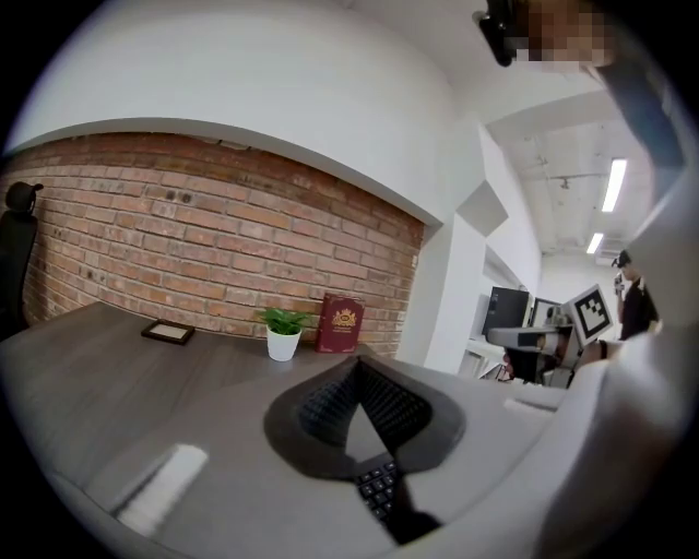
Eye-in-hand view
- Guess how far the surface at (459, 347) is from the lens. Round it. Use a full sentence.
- The surface at (459, 347) appears at a camera distance of 83 cm.
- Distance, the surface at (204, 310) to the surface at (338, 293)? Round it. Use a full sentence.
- Taking depth into account, the surface at (204, 310) and the surface at (338, 293) are 51 cm apart.
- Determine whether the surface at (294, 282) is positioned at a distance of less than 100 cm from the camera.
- yes
